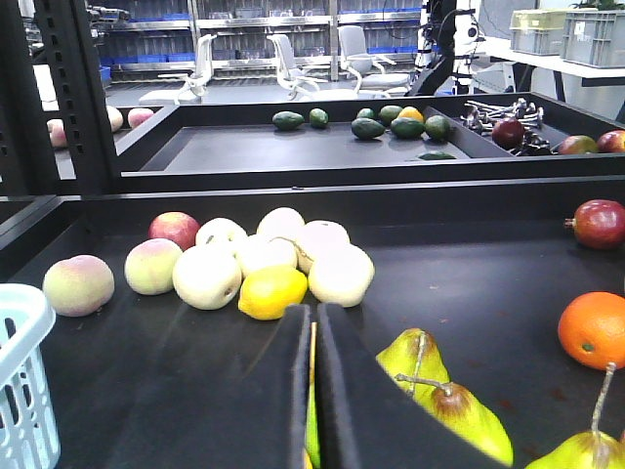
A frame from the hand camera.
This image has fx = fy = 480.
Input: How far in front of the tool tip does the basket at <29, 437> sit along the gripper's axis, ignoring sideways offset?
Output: About 7.2 inches
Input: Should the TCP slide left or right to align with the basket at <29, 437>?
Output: Left
